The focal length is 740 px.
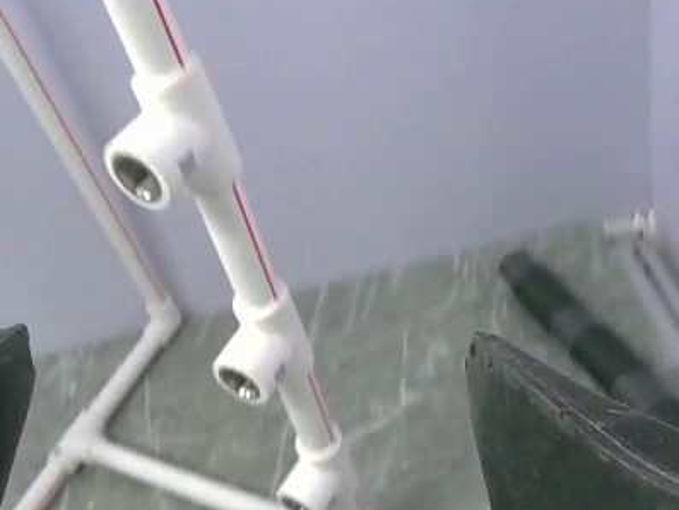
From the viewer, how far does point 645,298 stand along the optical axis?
79.6 centimetres

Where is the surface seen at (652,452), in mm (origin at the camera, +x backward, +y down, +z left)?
(-88, 22, -35)

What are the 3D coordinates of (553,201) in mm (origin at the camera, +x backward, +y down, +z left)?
(-866, -61, -240)

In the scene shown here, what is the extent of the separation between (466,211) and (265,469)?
1.196 ft

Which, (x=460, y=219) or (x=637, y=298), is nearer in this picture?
(x=637, y=298)

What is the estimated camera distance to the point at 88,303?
918 mm

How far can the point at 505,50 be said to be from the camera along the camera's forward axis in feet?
2.44

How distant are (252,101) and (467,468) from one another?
41.2cm

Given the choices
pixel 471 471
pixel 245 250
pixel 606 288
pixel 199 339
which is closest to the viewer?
pixel 245 250

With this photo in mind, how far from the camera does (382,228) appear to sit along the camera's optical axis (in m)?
0.87

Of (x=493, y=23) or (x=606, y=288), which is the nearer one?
(x=493, y=23)

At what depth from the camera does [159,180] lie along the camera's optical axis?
1.057 ft

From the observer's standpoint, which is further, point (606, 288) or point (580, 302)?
point (606, 288)

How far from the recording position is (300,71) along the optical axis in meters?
0.74

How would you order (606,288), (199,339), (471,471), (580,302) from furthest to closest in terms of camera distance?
(199,339) > (606,288) > (580,302) > (471,471)

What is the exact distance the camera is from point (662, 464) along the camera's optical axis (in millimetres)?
83

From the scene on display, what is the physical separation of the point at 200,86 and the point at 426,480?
479 millimetres

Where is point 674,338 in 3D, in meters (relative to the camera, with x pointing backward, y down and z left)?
(-0.756, 0.081, -0.326)

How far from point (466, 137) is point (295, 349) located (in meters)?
0.43

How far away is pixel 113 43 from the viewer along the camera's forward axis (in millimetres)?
705

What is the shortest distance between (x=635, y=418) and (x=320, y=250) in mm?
791

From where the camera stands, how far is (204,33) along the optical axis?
0.71 meters

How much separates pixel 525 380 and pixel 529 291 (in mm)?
687
